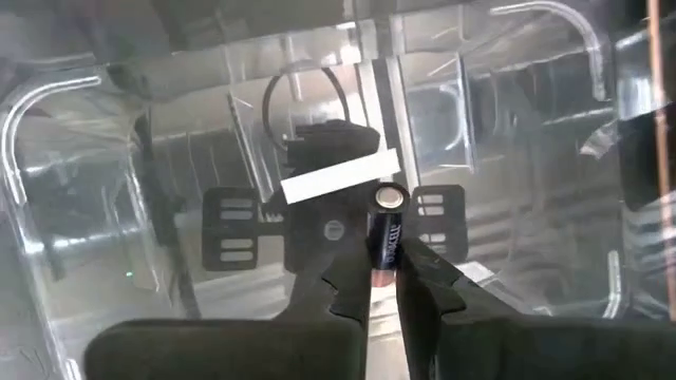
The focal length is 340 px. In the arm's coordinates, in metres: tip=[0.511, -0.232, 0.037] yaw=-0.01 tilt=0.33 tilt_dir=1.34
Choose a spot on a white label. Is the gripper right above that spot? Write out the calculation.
White label: at (340, 176)
Going straight down, the gripper lands at: (376, 250)
Offset right in the image: about -0.011 m
Offset up in the image: about 0.023 m
Image right, in the arm's axes = (cos(yaw), sin(yaw)) = (cos(-0.01), sin(-0.01)) = (1.000, -0.010)
Image up, in the arm's axes = (-sin(yaw), cos(yaw)) = (0.010, 1.000)
Move = offset right * image right + offset up * image up = -0.011 * (1.000, -0.010) + 0.023 * (0.010, 1.000) = (-0.011, 0.023) m
Target = tip + move = (0.511, -0.232) + (-0.011, 0.023) = (0.500, -0.209) m
Length of the move = sqrt((-0.011)^2 + 0.023^2) = 0.025 m
Lined up (within 0.02 m)? 0.025 >= 0.02, so no
